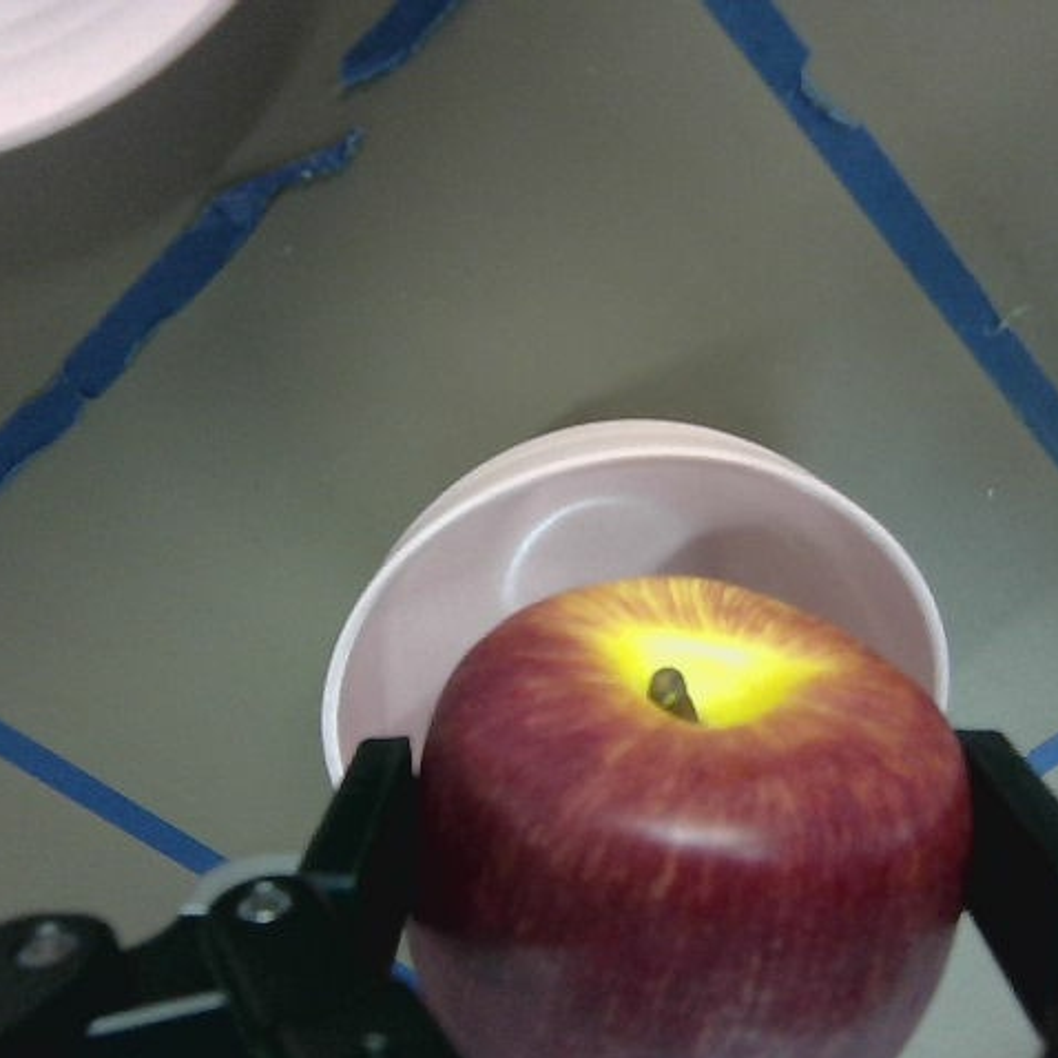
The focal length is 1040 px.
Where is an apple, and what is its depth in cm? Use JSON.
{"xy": [696, 839], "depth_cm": 11.3}
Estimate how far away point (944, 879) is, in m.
0.125
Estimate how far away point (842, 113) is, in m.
0.199
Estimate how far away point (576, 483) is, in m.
0.225
